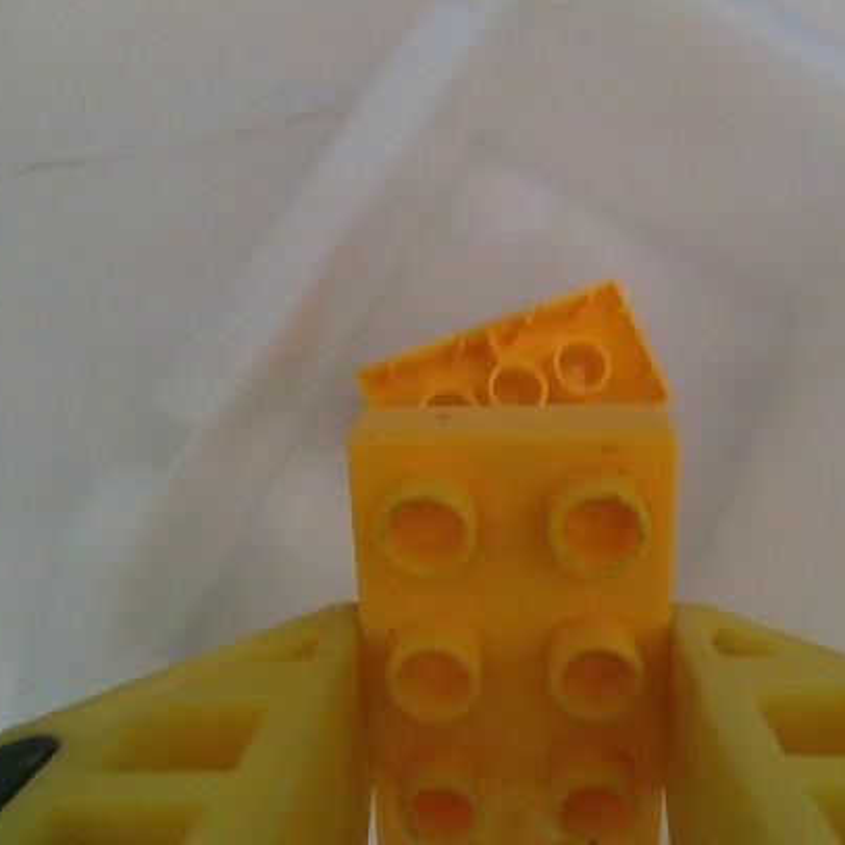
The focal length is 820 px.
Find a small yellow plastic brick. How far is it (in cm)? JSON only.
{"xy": [513, 527], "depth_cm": 8.0}
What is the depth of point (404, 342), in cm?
19.5
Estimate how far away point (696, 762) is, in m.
0.073
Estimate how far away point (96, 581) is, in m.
0.104
